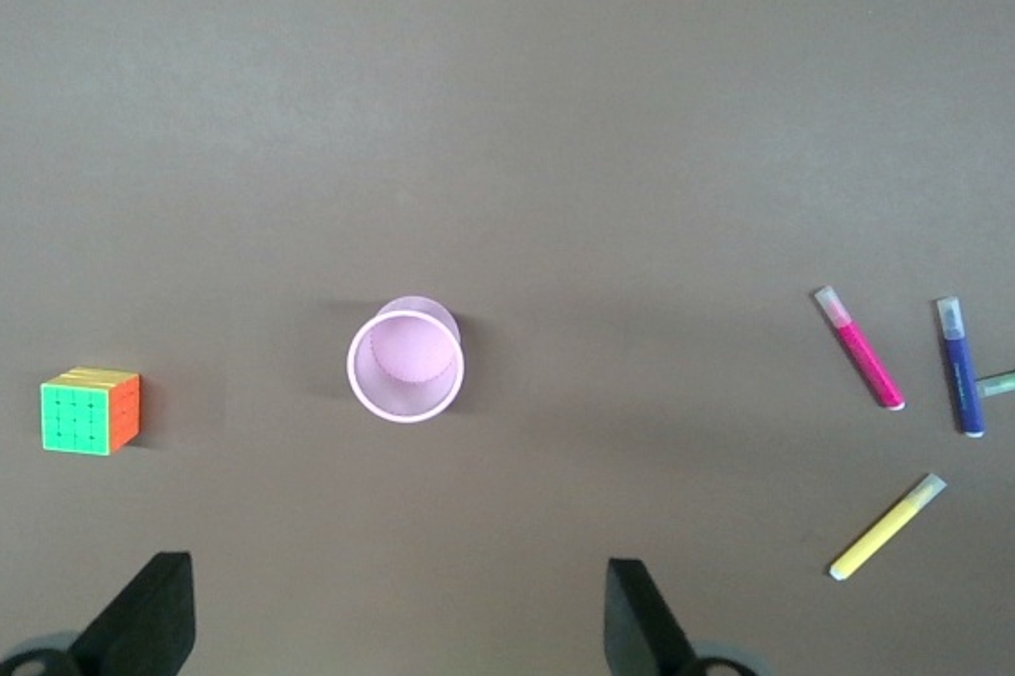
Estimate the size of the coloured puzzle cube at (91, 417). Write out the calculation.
Actual size ≈ 7.6 cm
Endpoints: (91, 369), (91, 452)
Size in the image = 452 - 369 = 83 px
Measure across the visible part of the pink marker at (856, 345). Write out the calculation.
Actual size ≈ 13.1 cm
Endpoints: (819, 289), (898, 408)
Size in the image = √((898 - 819)² + (408 - 289)²) = 143 px
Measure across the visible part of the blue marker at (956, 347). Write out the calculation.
Actual size ≈ 12.7 cm
Endpoints: (947, 299), (975, 435)
Size in the image = √((975 - 947)² + (435 - 299)²) = 139 px
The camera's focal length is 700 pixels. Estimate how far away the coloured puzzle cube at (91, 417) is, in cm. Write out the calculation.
Depth = focal length × actual size / size in the image = 700 × 7.6 / 83 = 64.1 cm
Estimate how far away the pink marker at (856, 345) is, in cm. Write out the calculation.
Depth = focal length × actual size / size in the image = 700 × 13.1 / 143 = 64.1 cm
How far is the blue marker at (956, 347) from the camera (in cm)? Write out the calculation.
Depth = focal length × actual size / size in the image = 700 × 12.7 / 139 = 64.0 cm
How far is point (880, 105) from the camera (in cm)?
58.0
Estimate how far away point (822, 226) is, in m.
0.60
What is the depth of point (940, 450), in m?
0.64
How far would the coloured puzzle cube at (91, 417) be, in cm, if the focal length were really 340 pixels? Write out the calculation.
Depth = focal length × actual size / size in the image = 340 × 7.6 / 83 = 31.1 cm
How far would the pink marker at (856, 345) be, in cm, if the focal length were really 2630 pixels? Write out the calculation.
Depth = focal length × actual size / size in the image = 2630 × 13.1 / 143 = 240.9 cm
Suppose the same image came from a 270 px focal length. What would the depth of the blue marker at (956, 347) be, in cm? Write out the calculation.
Depth = focal length × actual size / size in the image = 270 × 12.7 / 139 = 24.7 cm
